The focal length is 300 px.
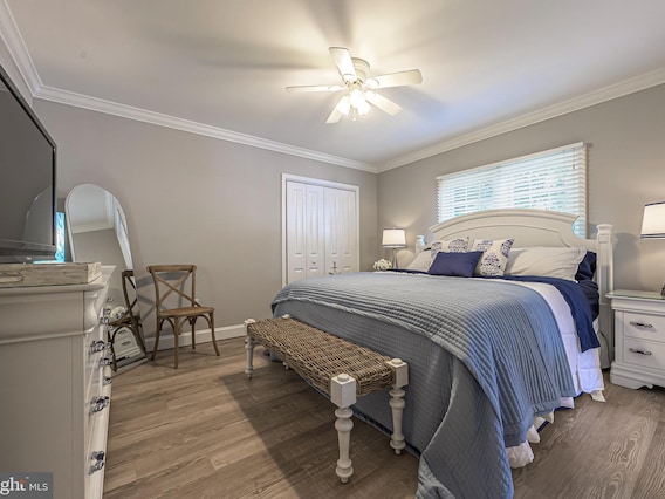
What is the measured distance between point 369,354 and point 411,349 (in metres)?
0.24

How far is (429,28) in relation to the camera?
1.92 m

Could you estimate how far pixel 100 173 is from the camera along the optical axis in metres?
3.01

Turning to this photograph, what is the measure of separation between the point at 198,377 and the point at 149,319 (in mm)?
1127

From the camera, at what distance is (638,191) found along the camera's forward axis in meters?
2.42

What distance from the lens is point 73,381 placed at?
0.84 m

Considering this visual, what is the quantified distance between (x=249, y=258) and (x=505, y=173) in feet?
10.5

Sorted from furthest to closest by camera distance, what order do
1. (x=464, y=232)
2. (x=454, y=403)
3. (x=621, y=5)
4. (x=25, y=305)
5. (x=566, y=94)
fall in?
(x=464, y=232) → (x=566, y=94) → (x=621, y=5) → (x=454, y=403) → (x=25, y=305)

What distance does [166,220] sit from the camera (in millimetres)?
3336

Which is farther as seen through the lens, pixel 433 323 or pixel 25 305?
pixel 433 323

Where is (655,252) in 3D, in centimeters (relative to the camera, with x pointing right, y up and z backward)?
(265, -2, -233)

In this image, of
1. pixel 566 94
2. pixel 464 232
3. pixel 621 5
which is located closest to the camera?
pixel 621 5

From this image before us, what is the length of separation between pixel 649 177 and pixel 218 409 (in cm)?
378

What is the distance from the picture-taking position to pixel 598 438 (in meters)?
1.55

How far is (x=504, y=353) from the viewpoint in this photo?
132cm

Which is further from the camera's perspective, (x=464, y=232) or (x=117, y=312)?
(x=464, y=232)

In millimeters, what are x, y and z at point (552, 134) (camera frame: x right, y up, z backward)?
(2244, 1173, -2956)

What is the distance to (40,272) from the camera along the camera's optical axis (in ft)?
2.60

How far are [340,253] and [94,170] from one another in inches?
120

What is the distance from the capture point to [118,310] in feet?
9.34

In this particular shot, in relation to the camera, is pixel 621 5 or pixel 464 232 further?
pixel 464 232

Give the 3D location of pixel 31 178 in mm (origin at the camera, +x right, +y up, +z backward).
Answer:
(-1194, 281, -1259)

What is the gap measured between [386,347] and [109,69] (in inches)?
116
